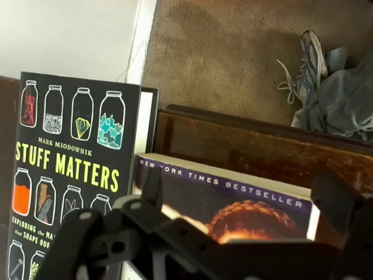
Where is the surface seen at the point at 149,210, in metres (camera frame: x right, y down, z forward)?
(-0.015, 0.028, 0.112)

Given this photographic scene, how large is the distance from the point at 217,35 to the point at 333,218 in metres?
1.04

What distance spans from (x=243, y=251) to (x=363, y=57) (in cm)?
98.3

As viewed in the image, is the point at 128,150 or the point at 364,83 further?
the point at 364,83

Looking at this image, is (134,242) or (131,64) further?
(131,64)

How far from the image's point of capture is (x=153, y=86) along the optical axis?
1.22 meters

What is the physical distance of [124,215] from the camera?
4.36 inches

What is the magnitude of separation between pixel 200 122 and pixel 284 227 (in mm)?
96

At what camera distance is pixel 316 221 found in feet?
0.55

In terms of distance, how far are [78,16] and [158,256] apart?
960 mm

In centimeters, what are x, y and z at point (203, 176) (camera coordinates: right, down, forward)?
(1.2, 2.5, 19.5)

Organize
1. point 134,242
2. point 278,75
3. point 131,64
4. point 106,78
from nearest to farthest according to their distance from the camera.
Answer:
1. point 134,242
2. point 278,75
3. point 106,78
4. point 131,64

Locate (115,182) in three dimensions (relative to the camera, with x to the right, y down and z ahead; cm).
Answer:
(-5.7, 3.4, 22.7)

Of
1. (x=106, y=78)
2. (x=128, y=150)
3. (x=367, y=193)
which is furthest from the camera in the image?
(x=106, y=78)

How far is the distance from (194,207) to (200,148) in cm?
4.8

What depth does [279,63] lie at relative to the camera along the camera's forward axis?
3.219 feet

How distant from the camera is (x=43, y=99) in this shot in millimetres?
262

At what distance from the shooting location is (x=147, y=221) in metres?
0.10

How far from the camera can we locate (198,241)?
0.287 feet

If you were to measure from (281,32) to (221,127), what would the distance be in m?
0.89

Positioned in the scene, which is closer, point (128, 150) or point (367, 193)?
point (367, 193)

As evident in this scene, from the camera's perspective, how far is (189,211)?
200 mm

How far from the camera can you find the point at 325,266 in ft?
0.28
